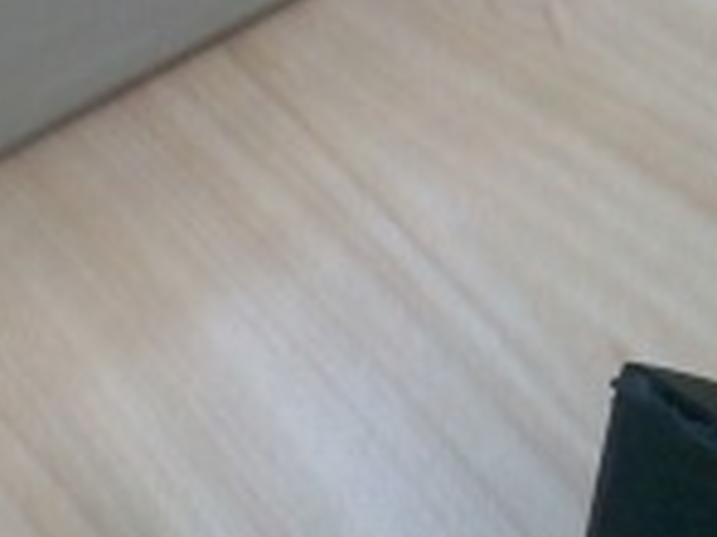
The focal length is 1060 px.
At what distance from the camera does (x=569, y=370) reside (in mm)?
208

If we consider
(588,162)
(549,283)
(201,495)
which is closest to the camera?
(201,495)

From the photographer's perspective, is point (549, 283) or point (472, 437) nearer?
point (472, 437)

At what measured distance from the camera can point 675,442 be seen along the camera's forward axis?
0.295 feet

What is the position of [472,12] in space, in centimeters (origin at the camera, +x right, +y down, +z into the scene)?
(2.5, -6.1, 27.2)

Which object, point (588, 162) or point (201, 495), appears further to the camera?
point (588, 162)

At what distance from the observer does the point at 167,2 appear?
239 millimetres

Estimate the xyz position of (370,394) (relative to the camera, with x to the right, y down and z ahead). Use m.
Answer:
(0.002, 0.024, 0.202)

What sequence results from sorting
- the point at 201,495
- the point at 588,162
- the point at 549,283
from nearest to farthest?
the point at 201,495
the point at 549,283
the point at 588,162

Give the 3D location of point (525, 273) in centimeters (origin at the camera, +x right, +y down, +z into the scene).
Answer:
(3.1, 0.2, 22.2)

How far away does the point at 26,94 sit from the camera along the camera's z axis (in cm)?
22.6

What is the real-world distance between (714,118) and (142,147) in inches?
4.80

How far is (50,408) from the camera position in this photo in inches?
7.68

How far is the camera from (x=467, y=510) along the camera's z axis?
0.19 m

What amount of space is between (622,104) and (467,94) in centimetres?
3.2

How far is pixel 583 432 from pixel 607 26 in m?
0.11

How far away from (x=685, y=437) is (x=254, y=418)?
0.385 ft

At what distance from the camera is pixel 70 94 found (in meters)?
0.24

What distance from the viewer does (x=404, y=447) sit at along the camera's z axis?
0.20 m

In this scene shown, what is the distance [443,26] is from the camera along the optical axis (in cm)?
26.9

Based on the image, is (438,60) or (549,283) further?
(438,60)

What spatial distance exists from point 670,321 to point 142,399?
0.10 metres

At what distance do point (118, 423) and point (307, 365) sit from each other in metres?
0.04
